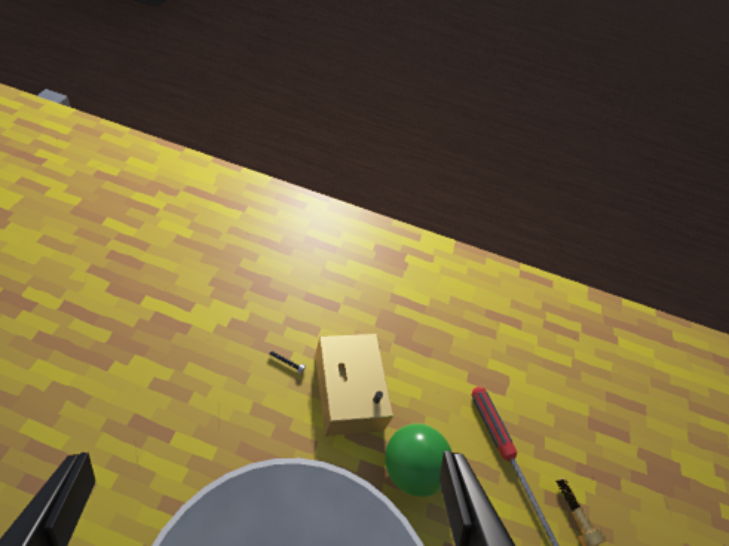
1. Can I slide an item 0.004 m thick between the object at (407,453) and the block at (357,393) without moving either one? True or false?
True.
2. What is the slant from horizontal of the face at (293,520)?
Approximately 43 degrees.
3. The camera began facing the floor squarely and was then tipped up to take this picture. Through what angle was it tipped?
Approximately 37 degrees.
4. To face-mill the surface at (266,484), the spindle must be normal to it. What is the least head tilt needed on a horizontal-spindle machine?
Approximately 26 degrees.
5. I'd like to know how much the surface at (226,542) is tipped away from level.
Approximately 44 degrees.
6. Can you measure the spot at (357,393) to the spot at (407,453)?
Approximately 0.050 m.
